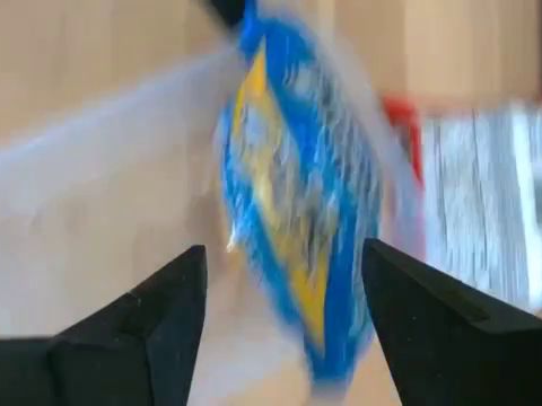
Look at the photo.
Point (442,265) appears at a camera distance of 21.0 centimetres.
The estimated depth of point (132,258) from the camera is 20.7 centimetres.
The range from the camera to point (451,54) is 24.5 centimetres.
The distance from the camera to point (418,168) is 21.3 centimetres.
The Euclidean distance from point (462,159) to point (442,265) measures 6.0 centimetres.
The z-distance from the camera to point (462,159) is 21.1 centimetres.
